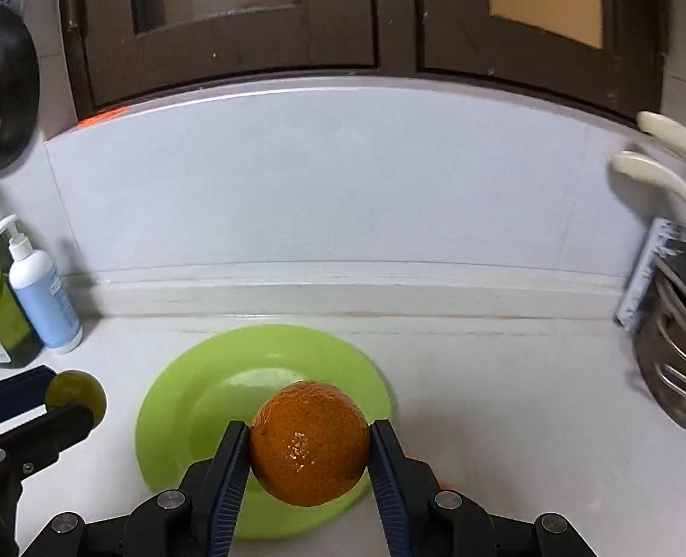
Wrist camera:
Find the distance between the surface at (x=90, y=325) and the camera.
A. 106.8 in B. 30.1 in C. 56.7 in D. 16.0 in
D
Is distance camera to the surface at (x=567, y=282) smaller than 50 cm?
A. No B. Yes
B
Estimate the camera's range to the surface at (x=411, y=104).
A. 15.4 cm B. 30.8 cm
B
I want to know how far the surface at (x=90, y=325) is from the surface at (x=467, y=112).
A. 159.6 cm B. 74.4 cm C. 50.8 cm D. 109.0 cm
C
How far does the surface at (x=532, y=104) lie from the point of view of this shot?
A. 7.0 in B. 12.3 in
B
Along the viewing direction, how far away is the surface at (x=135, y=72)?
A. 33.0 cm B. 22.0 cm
A
